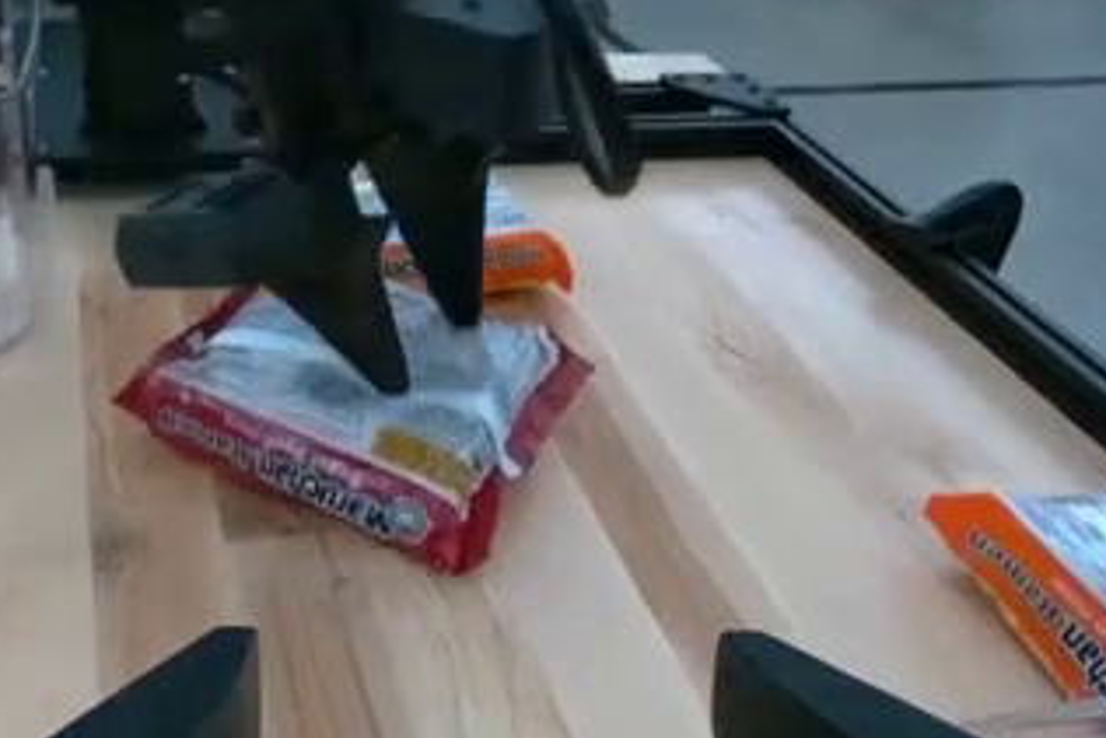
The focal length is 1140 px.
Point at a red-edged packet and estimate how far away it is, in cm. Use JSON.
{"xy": [407, 459], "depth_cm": 36.9}
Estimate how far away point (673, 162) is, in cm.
67.8
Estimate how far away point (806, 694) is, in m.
0.089
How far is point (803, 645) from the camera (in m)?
0.367
